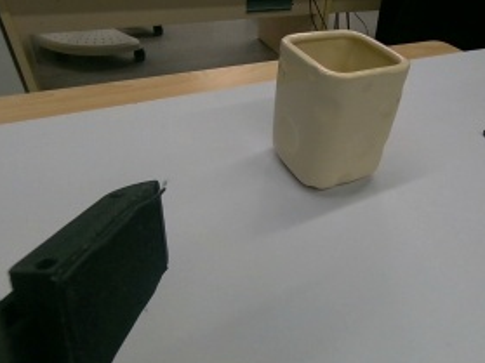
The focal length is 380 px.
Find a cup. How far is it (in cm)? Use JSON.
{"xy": [345, 138], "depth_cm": 28.0}
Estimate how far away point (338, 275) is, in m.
0.254
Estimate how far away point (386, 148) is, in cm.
38.2
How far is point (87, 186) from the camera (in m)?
0.292
